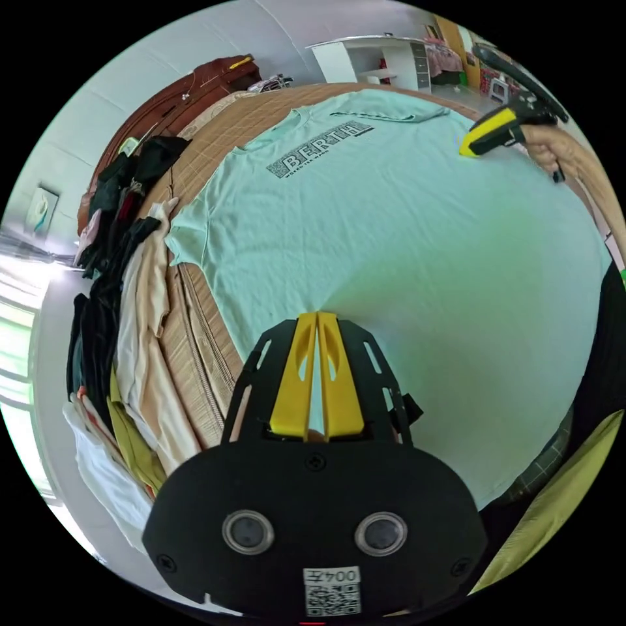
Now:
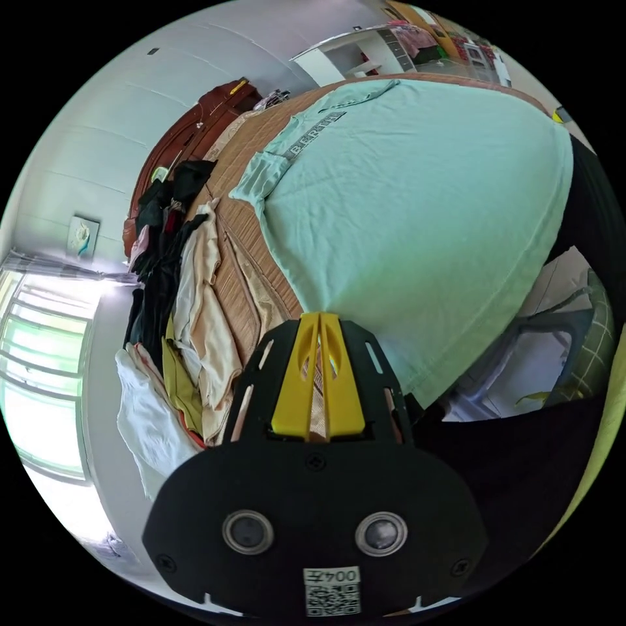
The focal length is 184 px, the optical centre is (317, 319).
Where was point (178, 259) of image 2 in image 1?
[119, 286]
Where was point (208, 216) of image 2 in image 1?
[161, 225]
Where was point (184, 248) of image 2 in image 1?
[127, 269]
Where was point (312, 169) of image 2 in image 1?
[316, 214]
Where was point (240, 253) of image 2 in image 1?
[196, 317]
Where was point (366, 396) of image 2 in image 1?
on the gripper
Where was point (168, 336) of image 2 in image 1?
[114, 397]
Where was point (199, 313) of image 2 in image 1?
[146, 378]
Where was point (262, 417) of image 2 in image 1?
on the gripper
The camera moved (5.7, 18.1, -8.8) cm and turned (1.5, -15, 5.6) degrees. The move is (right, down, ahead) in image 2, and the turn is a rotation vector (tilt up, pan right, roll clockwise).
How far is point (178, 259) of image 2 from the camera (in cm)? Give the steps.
In image 1: (119, 286)
Lens distortion: too large to triangulate
Depth by eye ≈ 53.6 cm
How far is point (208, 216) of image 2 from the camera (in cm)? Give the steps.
In image 1: (161, 225)
Lens distortion: too large to triangulate
Depth by eye ≈ 60.3 cm
